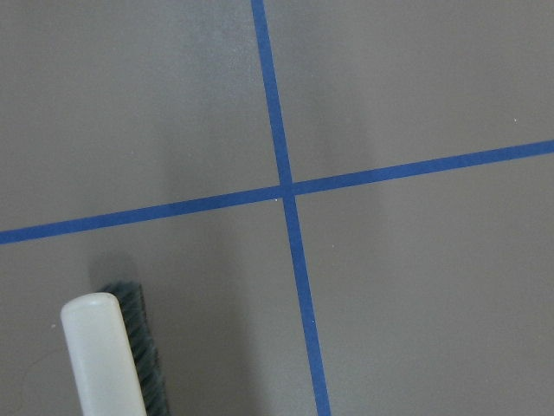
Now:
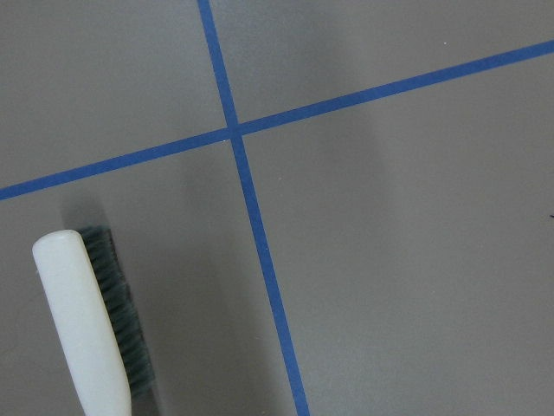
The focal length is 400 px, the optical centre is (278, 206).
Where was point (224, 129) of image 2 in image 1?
[277, 187]
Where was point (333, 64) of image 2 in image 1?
[398, 129]
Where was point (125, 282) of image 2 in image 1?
[153, 346]
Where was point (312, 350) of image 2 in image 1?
out of view
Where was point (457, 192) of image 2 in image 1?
[516, 276]
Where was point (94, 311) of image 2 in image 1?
[127, 389]
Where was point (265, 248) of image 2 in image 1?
[311, 319]
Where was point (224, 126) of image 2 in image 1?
[277, 183]
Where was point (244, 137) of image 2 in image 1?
[297, 197]
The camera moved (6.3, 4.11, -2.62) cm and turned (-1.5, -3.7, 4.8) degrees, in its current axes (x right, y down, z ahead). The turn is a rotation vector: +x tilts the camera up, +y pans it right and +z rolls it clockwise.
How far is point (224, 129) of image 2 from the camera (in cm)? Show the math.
Same point in image 1: (277, 187)
Lens distortion: small
With the camera's turn undone = (277, 187) rotated by (1.5, 3.7, -4.8) degrees = (301, 176)
Shift in x = 301 − 224 = 77 px
Pixels from centre = 301 − 278 = 23 px
Depth = (focal length × move right − pixels from centre × move ahead) / shift = (400 × 6.3 − 23 × (-2.62)) / 77 = (2520 − (-60.26)) / 77 = 2580.26 / 77 = 33.5 cm
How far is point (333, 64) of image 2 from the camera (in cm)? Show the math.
Same point in image 1: (398, 129)
Lens distortion: small
With the camera's turn undone = (398, 129) rotated by (1.5, 3.7, -4.8) degrees = (420, 105)
Shift in x = 420 − 333 = 87 px
Pixels from centre = 420 − 278 = 142 px
Depth = (focal length × move right − pixels from centre × move ahead) / shift = (400 × 6.3 − 142 × (-2.62)) / 87 = (2520 − (-372.04)) / 87 = 2892.04 / 87 = 33.2 cm
